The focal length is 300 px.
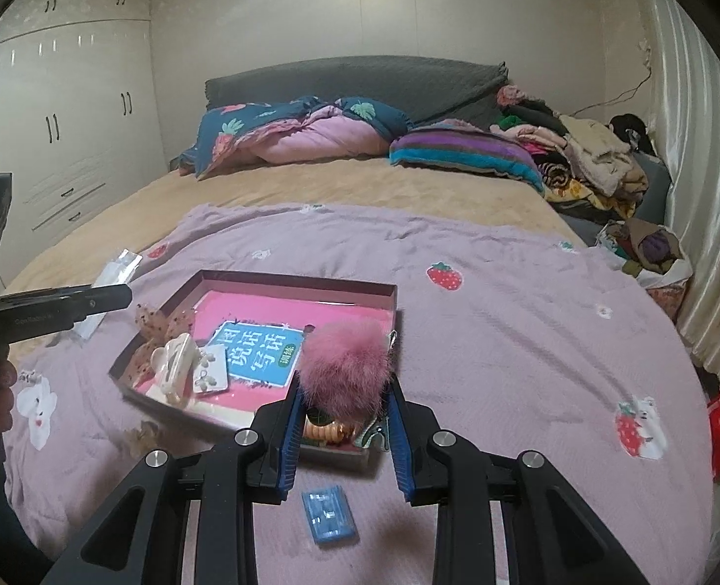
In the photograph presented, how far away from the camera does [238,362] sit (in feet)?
1.045

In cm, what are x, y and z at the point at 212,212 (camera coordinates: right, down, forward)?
(-37.0, -20.8, 67.8)

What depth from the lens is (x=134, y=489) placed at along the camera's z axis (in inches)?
1.73

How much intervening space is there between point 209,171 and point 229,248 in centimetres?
94.4

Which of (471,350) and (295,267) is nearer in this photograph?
(471,350)

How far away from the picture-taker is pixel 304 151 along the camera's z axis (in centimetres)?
118.7

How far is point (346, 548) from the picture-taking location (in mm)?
165

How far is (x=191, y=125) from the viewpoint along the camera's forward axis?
6.850 feet

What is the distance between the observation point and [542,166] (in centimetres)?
121.2

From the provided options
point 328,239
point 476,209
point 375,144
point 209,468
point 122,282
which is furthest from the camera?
point 375,144

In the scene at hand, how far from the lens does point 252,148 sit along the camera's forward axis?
1.165 meters

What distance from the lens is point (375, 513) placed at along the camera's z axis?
190 millimetres

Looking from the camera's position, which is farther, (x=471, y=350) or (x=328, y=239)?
(x=328, y=239)

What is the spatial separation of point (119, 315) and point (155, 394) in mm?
207

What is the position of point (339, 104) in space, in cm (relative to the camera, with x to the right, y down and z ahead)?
(-8.7, -89.1, 122.2)

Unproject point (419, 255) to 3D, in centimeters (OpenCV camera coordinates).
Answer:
(10.1, -6.3, 50.4)

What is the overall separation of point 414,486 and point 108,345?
1.556 ft

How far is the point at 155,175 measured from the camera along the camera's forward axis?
222.5cm

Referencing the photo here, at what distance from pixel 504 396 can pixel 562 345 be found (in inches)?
4.87

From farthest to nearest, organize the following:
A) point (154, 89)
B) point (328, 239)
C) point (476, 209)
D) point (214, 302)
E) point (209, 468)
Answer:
point (154, 89), point (476, 209), point (328, 239), point (214, 302), point (209, 468)

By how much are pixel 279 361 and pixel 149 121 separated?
9.816ft

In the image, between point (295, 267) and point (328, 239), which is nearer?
point (295, 267)

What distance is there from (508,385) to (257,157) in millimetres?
1346
